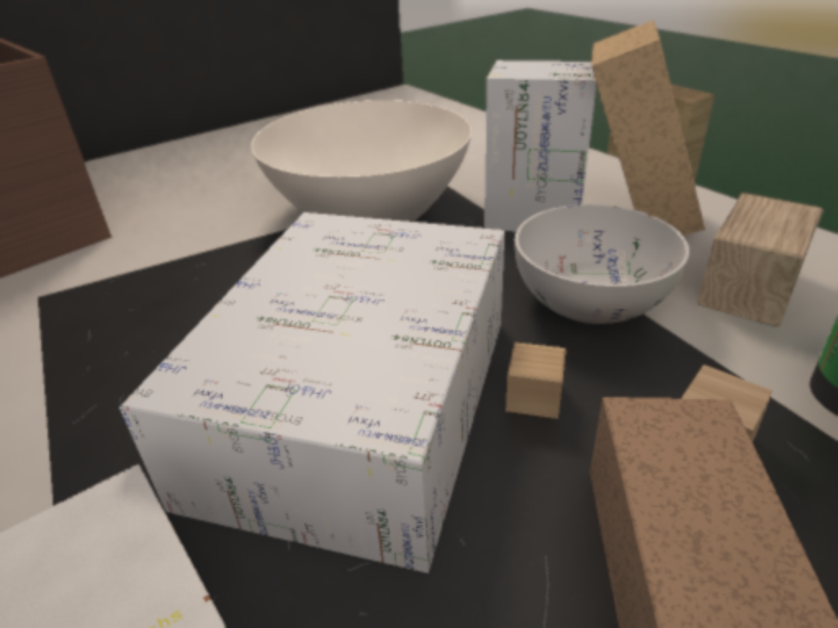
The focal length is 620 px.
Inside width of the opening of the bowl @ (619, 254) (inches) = 3.8 inches
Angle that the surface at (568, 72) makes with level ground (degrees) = 1°
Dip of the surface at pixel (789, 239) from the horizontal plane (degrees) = 0°
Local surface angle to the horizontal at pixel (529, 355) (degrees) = 0°
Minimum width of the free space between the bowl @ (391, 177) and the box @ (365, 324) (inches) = 2.0 inches
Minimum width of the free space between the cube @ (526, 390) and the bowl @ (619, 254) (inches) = 1.5 inches
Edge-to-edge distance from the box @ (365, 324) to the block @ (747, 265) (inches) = 4.9 inches
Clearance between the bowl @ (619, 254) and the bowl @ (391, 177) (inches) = 3.0 inches
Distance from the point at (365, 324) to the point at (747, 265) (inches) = 9.0 inches
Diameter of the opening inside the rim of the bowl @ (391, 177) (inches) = 6.6 inches
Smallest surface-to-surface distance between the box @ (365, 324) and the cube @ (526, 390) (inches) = 0.6 inches
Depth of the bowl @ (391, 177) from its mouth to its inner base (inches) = 2.5 inches
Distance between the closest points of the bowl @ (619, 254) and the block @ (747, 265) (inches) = 0.5 inches
